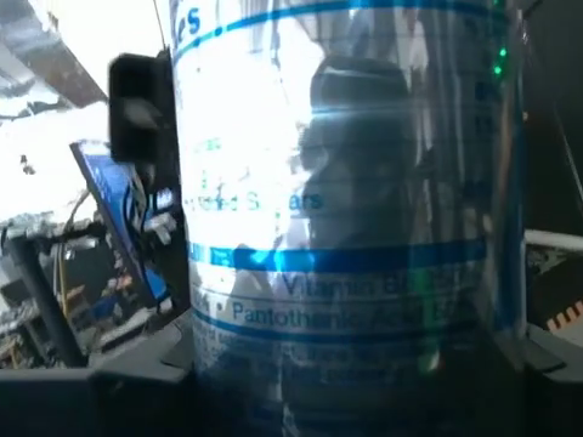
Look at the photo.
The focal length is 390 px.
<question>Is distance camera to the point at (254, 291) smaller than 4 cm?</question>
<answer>no</answer>
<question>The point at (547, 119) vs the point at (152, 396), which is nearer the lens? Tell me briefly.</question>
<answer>The point at (152, 396) is the nearer one.</answer>
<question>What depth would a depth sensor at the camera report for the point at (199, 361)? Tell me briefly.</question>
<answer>Roughly 6.1 cm.</answer>
